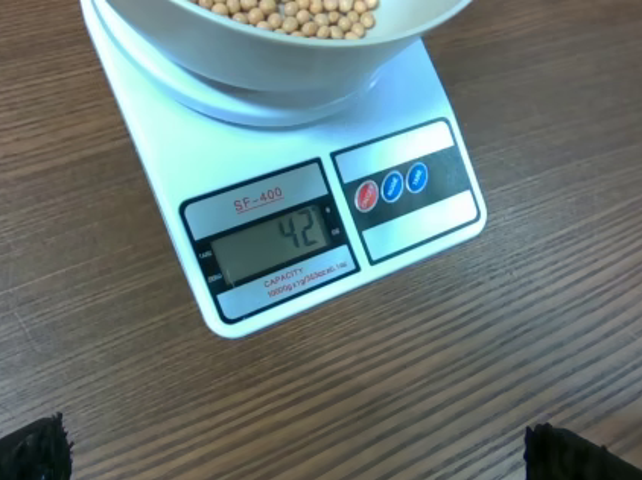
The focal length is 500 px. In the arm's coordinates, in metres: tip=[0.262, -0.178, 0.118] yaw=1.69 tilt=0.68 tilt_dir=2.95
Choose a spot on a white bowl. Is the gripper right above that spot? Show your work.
White bowl: pixel (242, 55)
Going straight down, the gripper lands at: (238, 401)
Gap right in the picture ~ -0.012 m
Gap up in the picture ~ 0.109 m
Picture right, in the arm's axes = (cos(yaw), sin(yaw)) = (cos(1.69), sin(1.69)) = (-0.119, 0.993)
Picture up, in the arm's axes = (-sin(yaw), cos(yaw)) = (-0.993, -0.119)
Move = gap right * picture right + gap up * picture up = -0.012 * (-0.119, 0.993) + 0.109 * (-0.993, -0.119) = (-0.107, -0.025) m
Goal = tip + move = (0.262, -0.178) + (-0.107, -0.025) = (0.155, -0.203) m
Distance to move = sqrt((-0.107)**2 + (-0.025)**2) = 0.110 m
Lined up (within 0.02 m)? 0.110 >= 0.02, so no
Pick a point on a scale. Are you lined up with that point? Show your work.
Scale: pixel (317, 190)
Going straight down, the gripper lands at: (238, 401)
Gap right in the picture ~ 0.030 m
Gap up in the picture ~ 0.094 m
Picture right, in the arm's axes = (cos(yaw), sin(yaw)) = (cos(1.69), sin(1.69)) = (-0.119, 0.993)
Picture up, in the arm's axes = (-sin(yaw), cos(yaw)) = (-0.993, -0.119)
Move = gap right * picture right + gap up * picture up = 0.030 * (-0.119, 0.993) + 0.094 * (-0.993, -0.119) = (-0.097, 0.019) m
Goal = tip + move = (0.262, -0.178) + (-0.097, 0.019) = (0.165, -0.159) m
Distance to move = sqrt((-0.097)**2 + 0.019**2) = 0.099 m
Lined up (within 0.02 m)? 0.099 >= 0.02, so no
